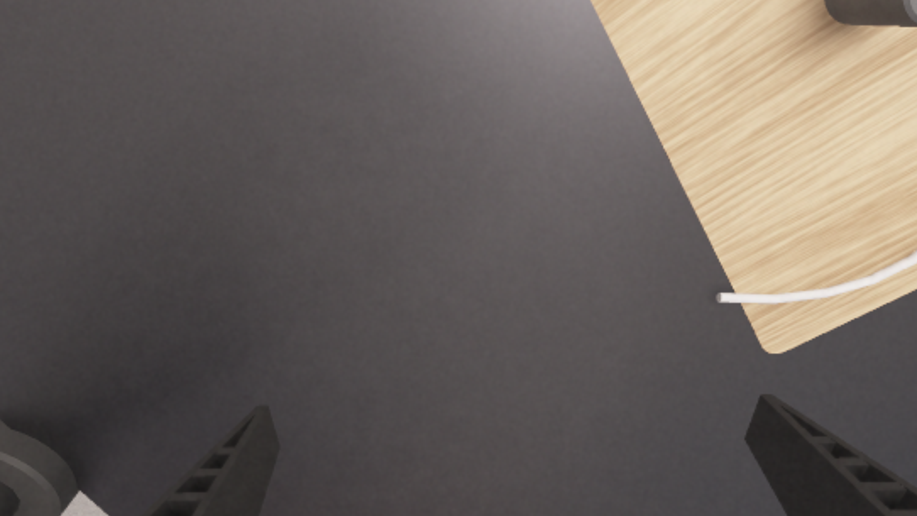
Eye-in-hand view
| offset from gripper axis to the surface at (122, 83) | Left by 6 in / up by 2 in |
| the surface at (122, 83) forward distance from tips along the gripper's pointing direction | 6 in |
